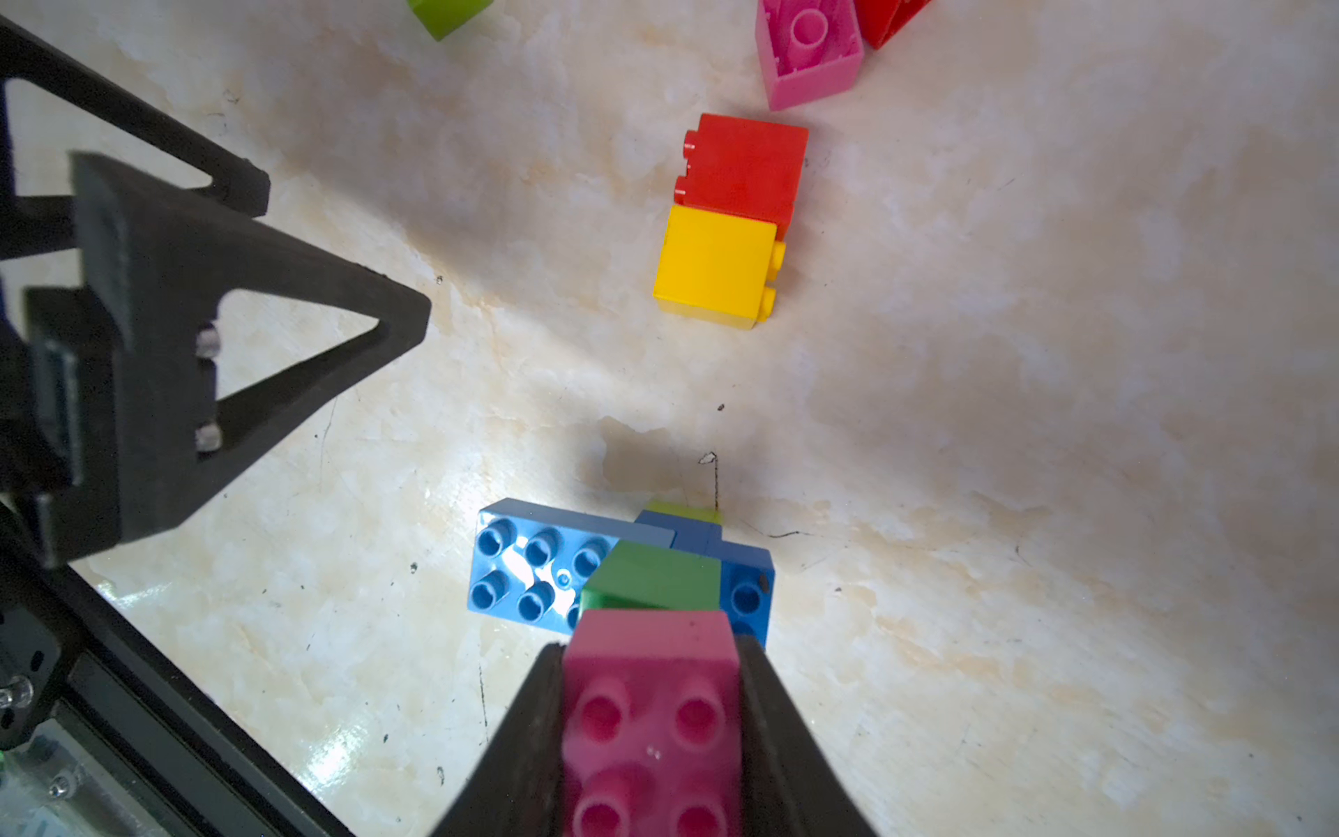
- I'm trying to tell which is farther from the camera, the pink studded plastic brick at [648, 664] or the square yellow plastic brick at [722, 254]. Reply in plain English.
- Between the pink studded plastic brick at [648, 664] and the square yellow plastic brick at [722, 254], the greater distance from the camera belongs to the square yellow plastic brick.
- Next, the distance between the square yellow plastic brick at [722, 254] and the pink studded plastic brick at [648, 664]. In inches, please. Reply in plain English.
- A string stretched from the square yellow plastic brick at [722, 254] to the pink studded plastic brick at [648, 664] would measure 5 inches.
